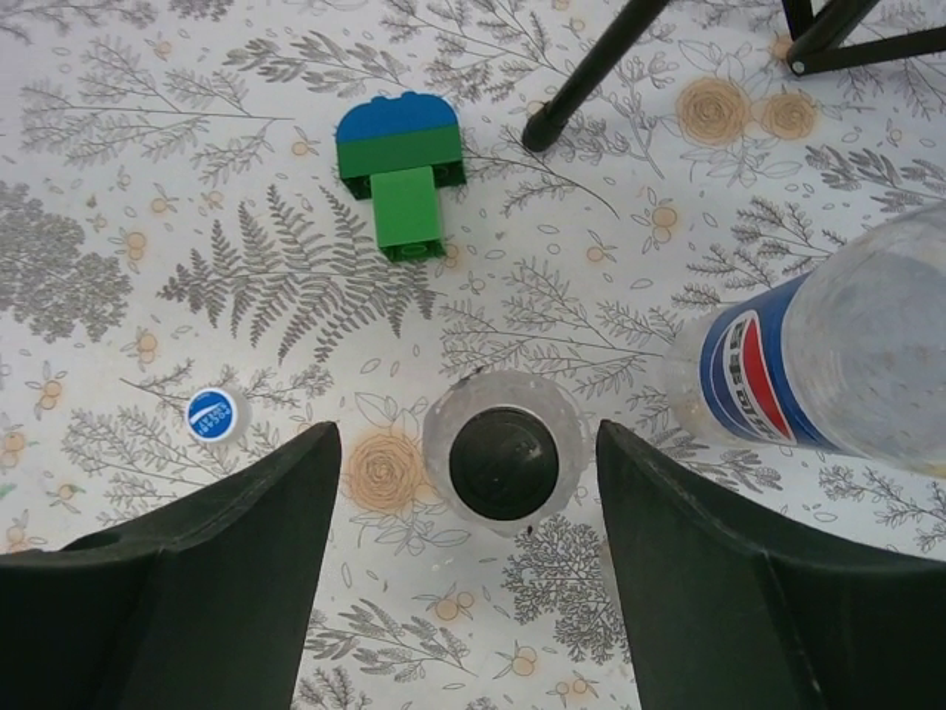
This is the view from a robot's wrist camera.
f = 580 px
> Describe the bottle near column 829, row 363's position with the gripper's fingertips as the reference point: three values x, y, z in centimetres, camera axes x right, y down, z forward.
(9.2, -1.9, -0.3)
